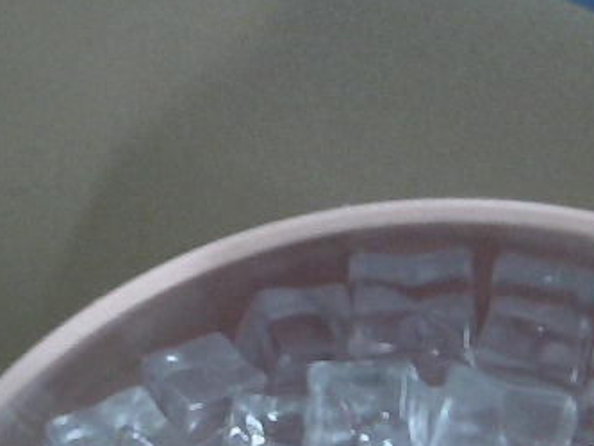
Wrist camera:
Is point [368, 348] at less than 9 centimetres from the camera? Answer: no
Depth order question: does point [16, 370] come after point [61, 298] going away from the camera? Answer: no
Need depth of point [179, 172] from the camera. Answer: approximately 22.1 centimetres
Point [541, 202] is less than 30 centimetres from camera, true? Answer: yes
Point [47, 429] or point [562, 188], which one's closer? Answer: point [47, 429]
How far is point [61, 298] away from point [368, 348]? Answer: approximately 9.8 centimetres
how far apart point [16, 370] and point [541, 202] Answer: approximately 14.8 centimetres
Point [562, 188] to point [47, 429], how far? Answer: approximately 14.3 centimetres
